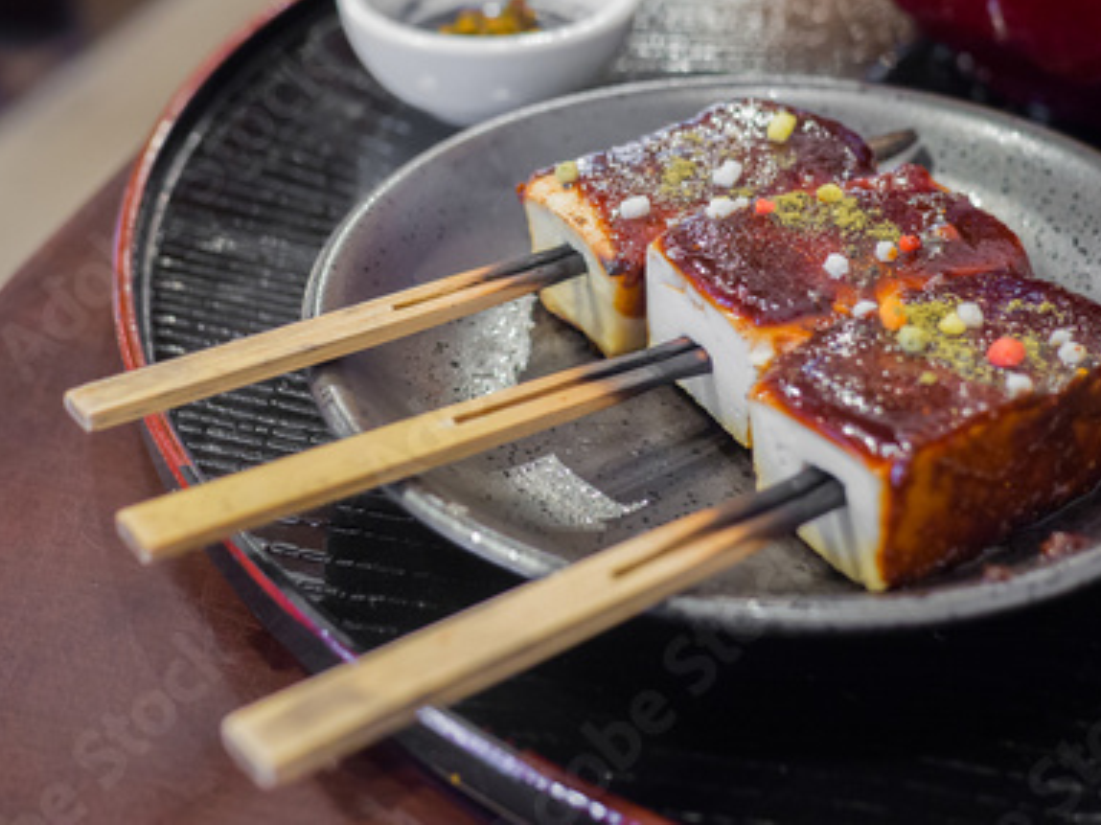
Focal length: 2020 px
Tell me how far into the scene the dark ceramic plate sits, measured from the camera. Use millimeters. Reply in plain English.
Answer:
The dark ceramic plate sits about 358 mm away.
Estimate depth: the wooden skewer stick located at x=334, y=332. Use millimeters. Reply in plain English.
Answer:
Close to 347 mm.
